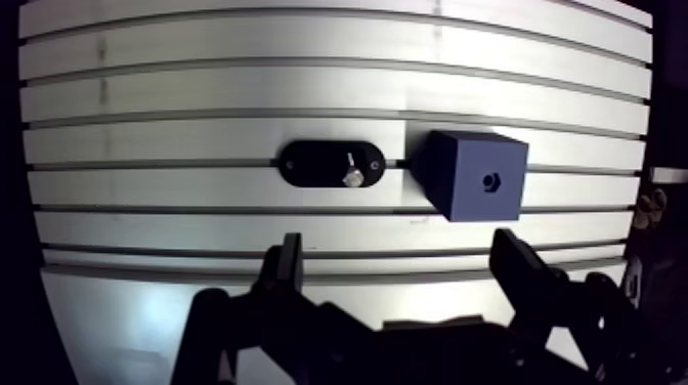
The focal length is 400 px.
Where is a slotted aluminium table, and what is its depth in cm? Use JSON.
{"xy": [205, 91], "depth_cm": 36.2}
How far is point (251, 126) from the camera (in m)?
0.375
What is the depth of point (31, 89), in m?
0.341
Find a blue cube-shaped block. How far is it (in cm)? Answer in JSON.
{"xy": [462, 195], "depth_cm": 33.5}
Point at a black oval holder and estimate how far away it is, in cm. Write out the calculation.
Pixel: (306, 164)
Edge pixels: (275, 163), (386, 163)
Apparent span = 386 - 275 = 111 px
Physical span ≈ 10.8 cm
Depth = focal length × physical span / apparent span = 400 × 10.8 / 111 = 38.9 cm
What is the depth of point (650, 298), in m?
1.711
